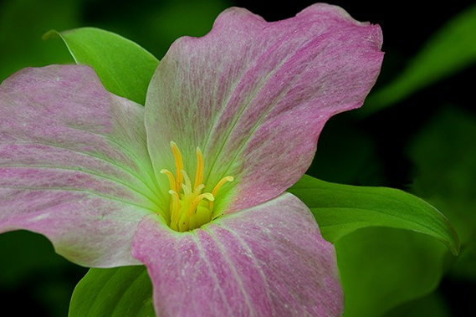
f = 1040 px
What depth does the camera see the veined pink petal @ [41, 166] at, in centimetres? Number only.
=> 20.1
